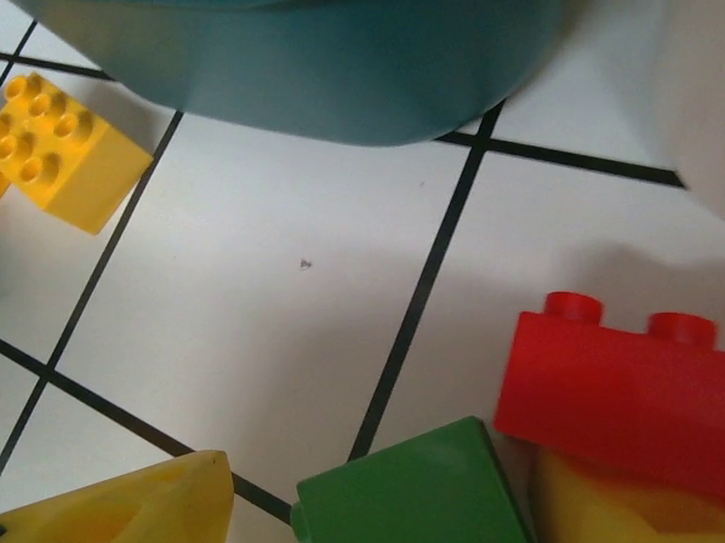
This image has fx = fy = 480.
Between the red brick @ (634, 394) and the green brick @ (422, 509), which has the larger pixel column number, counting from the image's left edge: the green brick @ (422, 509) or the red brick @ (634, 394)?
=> the red brick
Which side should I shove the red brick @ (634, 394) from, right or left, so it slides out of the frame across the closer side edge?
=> left
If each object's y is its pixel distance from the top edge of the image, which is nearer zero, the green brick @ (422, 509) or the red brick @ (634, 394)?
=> the red brick
